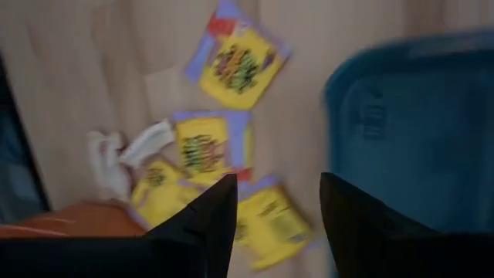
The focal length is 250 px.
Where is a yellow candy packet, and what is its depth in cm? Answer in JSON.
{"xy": [273, 234], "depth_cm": 24.5}
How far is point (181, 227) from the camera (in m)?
0.062
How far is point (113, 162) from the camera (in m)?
0.278
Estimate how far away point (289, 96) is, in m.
0.227
